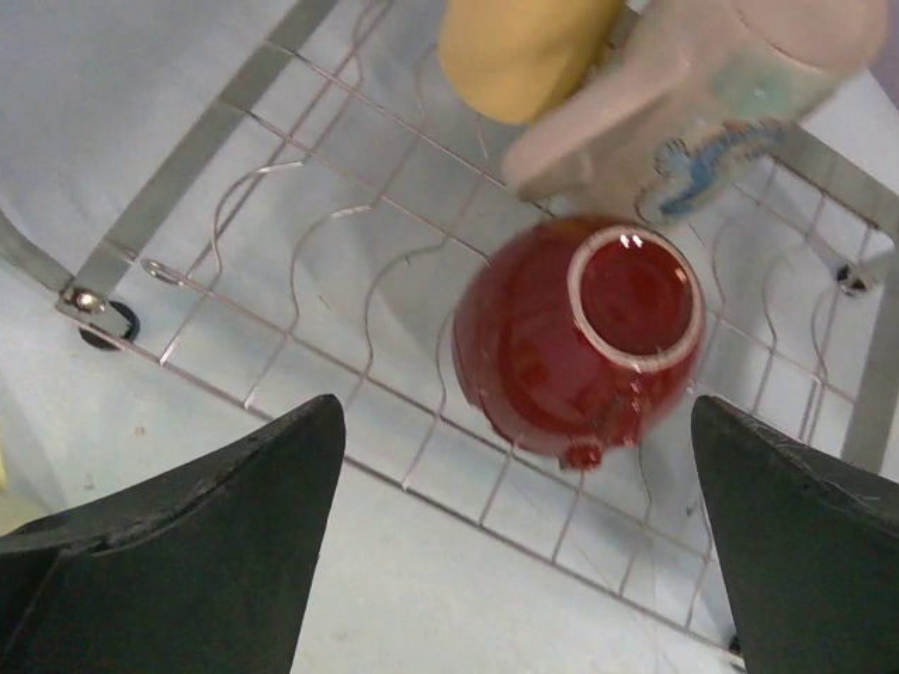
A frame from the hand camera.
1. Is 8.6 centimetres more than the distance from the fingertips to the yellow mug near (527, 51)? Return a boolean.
False
